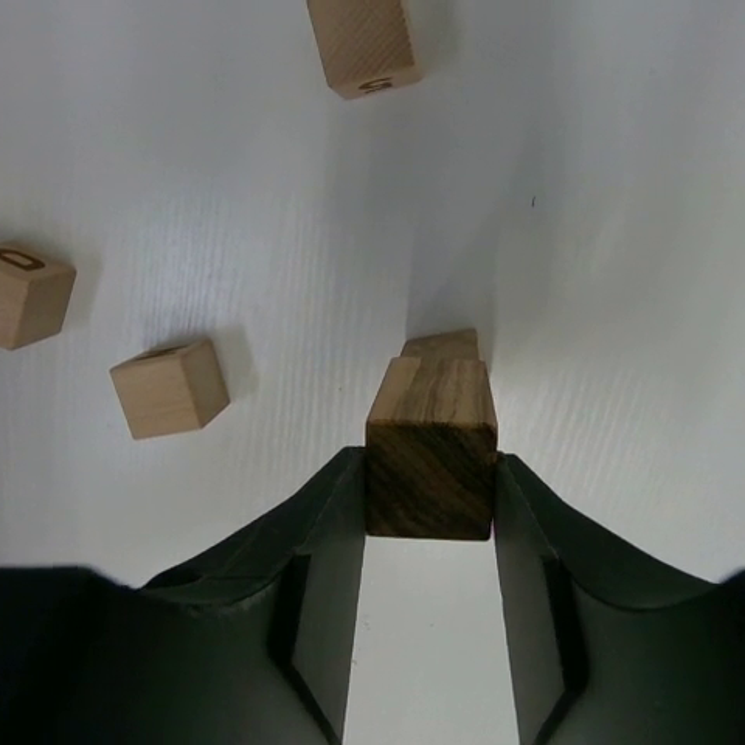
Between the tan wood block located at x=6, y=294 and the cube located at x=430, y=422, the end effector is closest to the cube.
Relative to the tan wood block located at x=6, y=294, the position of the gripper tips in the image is lower.
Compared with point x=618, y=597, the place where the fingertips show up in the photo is higher.
